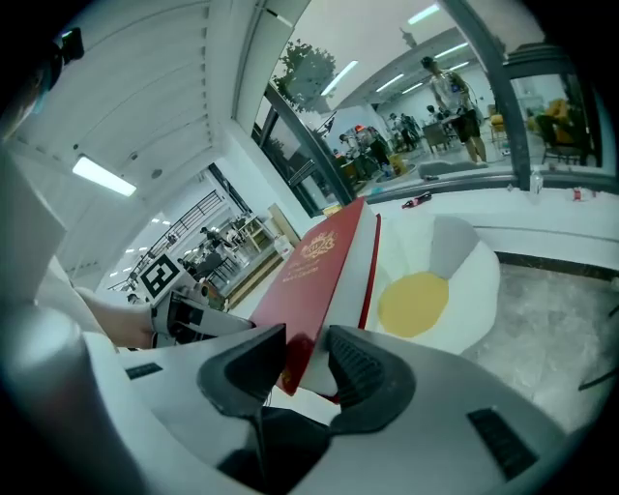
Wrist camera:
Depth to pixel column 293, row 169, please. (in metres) Its depth is about 2.01 m.
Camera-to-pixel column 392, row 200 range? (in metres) Approximately 1.22 m.
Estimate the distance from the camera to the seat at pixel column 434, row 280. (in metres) Roughly 0.62 m.
